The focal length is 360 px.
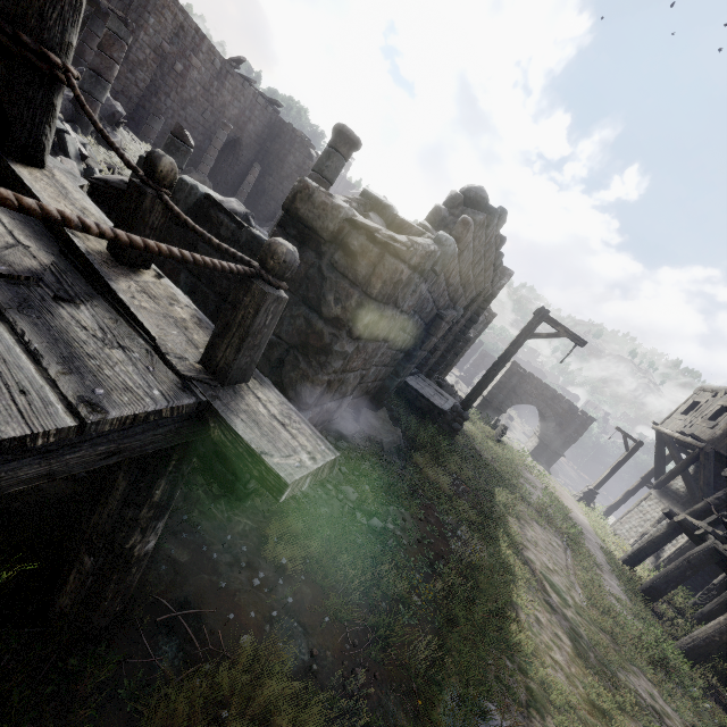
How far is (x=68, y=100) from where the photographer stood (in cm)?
952

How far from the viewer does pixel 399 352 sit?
26.3 ft

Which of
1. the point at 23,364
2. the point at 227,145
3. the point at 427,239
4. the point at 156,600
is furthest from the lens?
the point at 227,145

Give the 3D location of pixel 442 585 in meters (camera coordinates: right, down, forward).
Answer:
(0.99, 2.79, 4.57)

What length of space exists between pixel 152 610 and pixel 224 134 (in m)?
23.4

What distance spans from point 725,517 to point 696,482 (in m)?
8.79

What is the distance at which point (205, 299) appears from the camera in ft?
14.5

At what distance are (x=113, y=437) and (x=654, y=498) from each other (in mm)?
25025

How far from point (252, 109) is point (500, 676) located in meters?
29.6

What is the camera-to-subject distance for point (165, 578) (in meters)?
2.82

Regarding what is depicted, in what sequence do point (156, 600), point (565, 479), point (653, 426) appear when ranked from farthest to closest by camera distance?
point (565, 479) > point (653, 426) > point (156, 600)

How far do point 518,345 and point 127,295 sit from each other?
9.84m

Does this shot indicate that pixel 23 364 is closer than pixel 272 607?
Yes

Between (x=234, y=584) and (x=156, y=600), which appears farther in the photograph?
(x=234, y=584)

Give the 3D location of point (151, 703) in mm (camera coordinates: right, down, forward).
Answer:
(-1273, 2044, 2184)

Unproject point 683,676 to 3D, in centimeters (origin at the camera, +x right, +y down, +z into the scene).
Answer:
(603, 590, 686)

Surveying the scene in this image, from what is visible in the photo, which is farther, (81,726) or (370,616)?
(370,616)

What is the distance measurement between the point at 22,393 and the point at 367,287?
8.65ft

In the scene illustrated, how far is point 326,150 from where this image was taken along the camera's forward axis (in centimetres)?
688

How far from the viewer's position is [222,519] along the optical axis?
363 centimetres

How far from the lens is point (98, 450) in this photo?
1.40m

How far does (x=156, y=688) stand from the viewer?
2.04 metres

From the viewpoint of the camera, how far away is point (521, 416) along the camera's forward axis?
74438 millimetres
